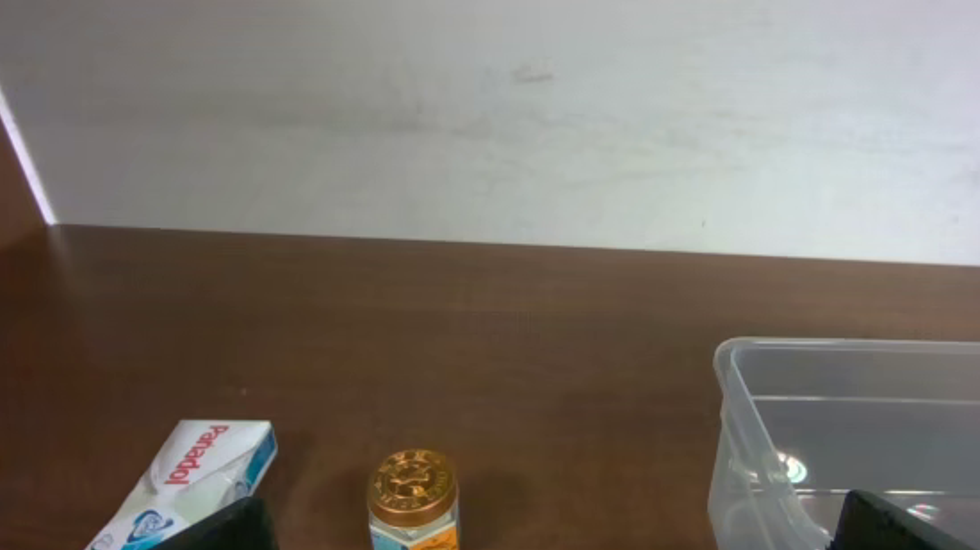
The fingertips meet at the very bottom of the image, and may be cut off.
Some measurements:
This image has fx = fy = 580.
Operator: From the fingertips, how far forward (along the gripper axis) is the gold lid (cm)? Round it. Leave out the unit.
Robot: 12
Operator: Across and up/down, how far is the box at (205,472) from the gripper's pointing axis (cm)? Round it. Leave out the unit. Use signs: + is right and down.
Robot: -18, 12
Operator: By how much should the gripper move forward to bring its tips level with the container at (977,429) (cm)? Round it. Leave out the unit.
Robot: 18
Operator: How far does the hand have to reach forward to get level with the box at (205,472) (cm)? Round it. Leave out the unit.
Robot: 15
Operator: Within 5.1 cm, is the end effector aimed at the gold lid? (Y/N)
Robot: N
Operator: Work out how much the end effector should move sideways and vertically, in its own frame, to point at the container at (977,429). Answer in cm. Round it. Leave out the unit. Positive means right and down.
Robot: 22, 12
